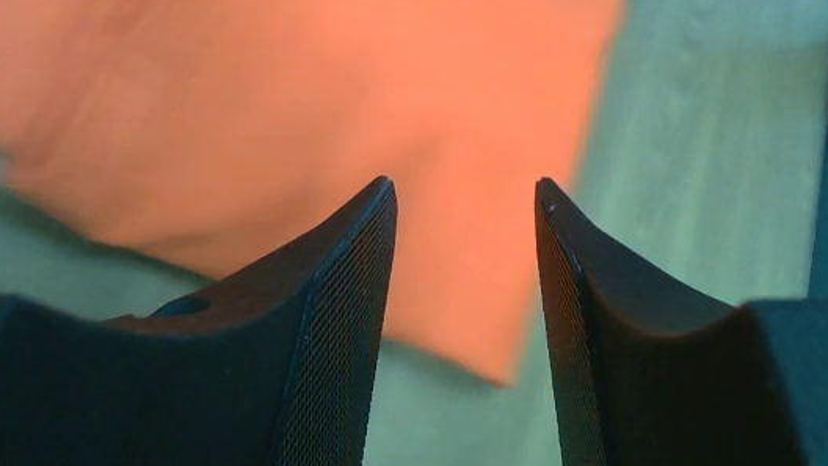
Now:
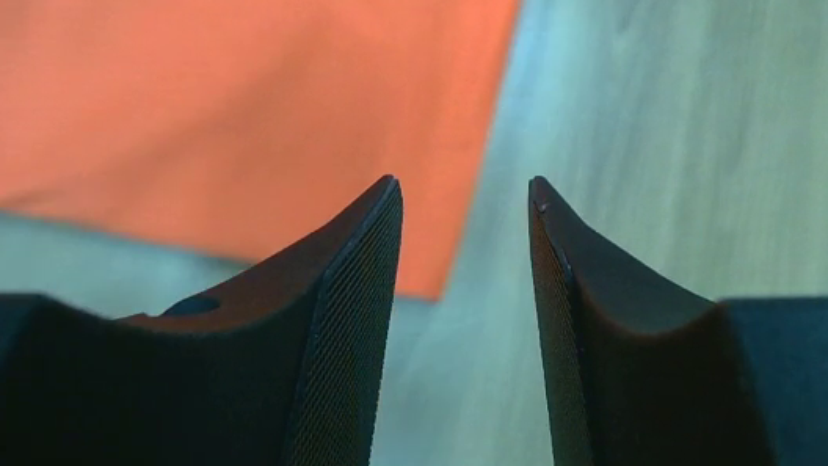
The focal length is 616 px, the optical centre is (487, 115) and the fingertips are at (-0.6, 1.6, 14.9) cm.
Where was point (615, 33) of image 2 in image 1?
[639, 228]
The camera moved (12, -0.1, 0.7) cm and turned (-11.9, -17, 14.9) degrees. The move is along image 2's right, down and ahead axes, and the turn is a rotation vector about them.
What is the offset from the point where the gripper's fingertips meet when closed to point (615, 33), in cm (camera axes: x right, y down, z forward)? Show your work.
In image 1: (639, 228)
Lens distortion: small
With the camera's turn undone = (639, 228) rotated by (11.9, 17, -14.9) degrees = (862, 32)
Disparity in x = 862 - 615 = 247 px
Pixels from centre = 862 - 487 = 375 px
Depth = (focal length × move right - pixels from centre × move ahead) / disparity = (616 × 12 - 375 × 0.7) / 247 = (7392 - 262.5) / 247 = 7129.5 / 247 = 28.9 cm
Right of the camera = (x - centre x) × depth / focal length = (615 - 487) × 28.9 / 616 = 6.0 cm
Down from the camera = (y - centre y) × depth / focal length = (33 - 115) × 28.9 / 616 = -3.8 cm
From the fingertips = (right, down, depth) - fingertips = (6.0, -3.8, 28.9) - (-0.6, 1.6, 14.9) = (6.6, -5.4, 14.0) cm
If I closed now, would that point be between the fingertips? no
